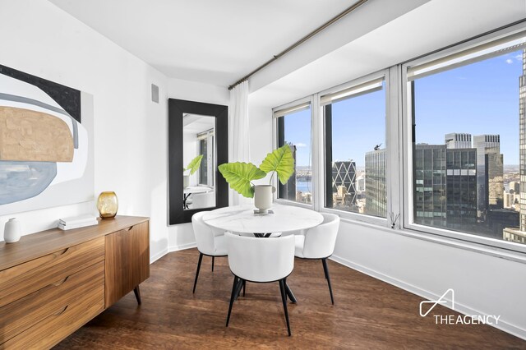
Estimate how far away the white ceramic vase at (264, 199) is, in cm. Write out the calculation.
Opposite edges: (264, 184), (264, 214)
True size ≈ 29.9 cm
Size in the image = 214 − 184 = 30 px
Focal length ≈ 240 px
Depth = focal length × true size / size in the image = 240 × 29.9 / 30 = 239.2 cm
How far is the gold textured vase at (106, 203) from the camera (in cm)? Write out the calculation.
Opposite edges: (107, 191), (107, 218)
True size ≈ 25.9 cm
Size in the image = 218 − 191 = 27 px
Depth = focal length × true size / size in the image = 240 × 25.9 / 27 = 230.2 cm
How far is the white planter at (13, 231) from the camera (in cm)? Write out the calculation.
Opposite edges: (12, 217), (12, 243)
True size ≈ 16.3 cm
Size in the image = 243 − 217 = 26 px
Depth = focal length × true size / size in the image = 240 × 16.3 / 26 = 150.5 cm
